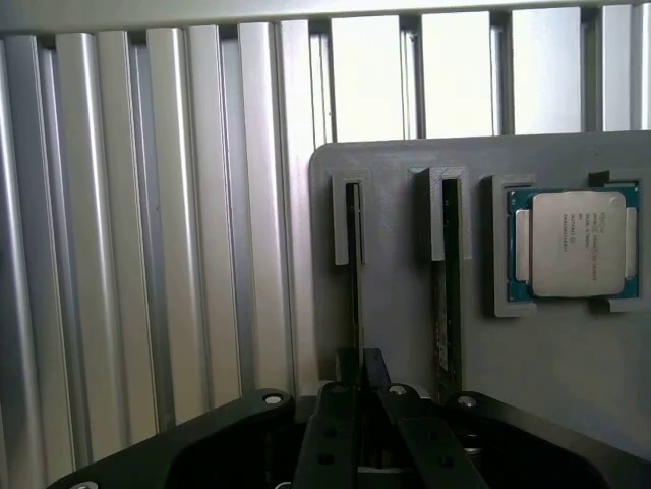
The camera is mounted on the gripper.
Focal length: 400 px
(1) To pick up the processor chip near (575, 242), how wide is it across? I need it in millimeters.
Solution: 38 mm
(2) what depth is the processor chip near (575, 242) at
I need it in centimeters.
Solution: 15.5 cm
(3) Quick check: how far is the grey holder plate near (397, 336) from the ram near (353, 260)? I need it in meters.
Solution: 0.042 m
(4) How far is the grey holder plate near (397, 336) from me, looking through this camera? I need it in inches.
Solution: 6.8 in
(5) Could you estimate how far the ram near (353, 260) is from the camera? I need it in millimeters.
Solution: 157 mm
